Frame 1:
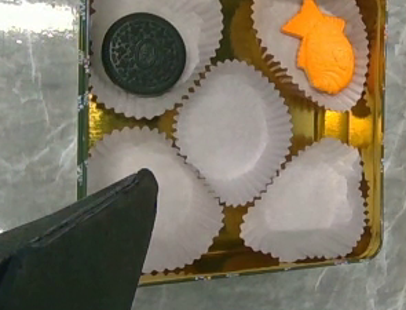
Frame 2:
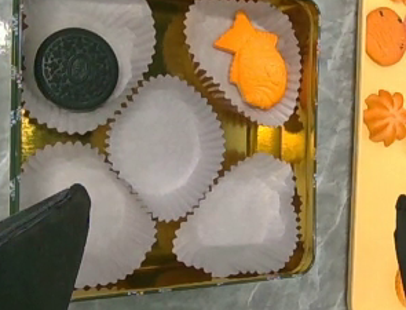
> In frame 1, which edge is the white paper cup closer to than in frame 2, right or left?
right
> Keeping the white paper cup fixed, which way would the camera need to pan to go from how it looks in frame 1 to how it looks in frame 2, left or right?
right
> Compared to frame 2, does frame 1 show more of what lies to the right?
no
